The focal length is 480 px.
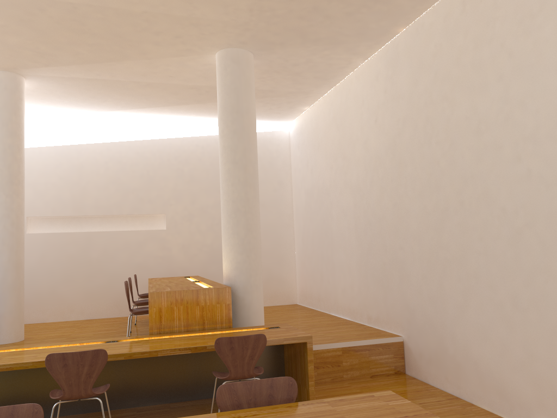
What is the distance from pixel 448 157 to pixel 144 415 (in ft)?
11.0

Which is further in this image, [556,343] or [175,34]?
[175,34]

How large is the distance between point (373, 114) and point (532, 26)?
2377mm

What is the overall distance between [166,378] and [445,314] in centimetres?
254

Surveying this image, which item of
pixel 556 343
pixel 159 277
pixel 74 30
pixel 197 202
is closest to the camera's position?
pixel 556 343

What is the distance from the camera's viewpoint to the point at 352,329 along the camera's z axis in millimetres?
5576

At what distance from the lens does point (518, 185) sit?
134 inches

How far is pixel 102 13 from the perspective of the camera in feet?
15.0

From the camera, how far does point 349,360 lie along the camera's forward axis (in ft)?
15.7

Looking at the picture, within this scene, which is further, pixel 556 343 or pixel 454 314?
pixel 454 314

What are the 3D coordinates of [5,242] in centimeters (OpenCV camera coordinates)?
(-322, 40, 570)

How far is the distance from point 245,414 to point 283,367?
2592mm

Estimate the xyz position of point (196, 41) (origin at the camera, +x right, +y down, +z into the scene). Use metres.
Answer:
(-0.88, -1.78, 5.13)

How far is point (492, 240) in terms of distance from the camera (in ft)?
12.0

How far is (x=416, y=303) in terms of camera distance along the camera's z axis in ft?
15.5

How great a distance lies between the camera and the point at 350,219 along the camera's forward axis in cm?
624

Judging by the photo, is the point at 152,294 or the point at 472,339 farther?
the point at 152,294

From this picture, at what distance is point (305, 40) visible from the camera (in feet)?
16.8

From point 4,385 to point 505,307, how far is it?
4.01m

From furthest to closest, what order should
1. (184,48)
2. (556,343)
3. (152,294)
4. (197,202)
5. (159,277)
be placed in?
(197,202) → (159,277) → (184,48) → (152,294) → (556,343)

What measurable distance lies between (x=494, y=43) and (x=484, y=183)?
105cm

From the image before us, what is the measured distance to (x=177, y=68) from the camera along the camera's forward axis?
586 cm

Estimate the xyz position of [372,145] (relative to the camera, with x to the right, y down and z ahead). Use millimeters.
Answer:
(1086, -740, 5581)
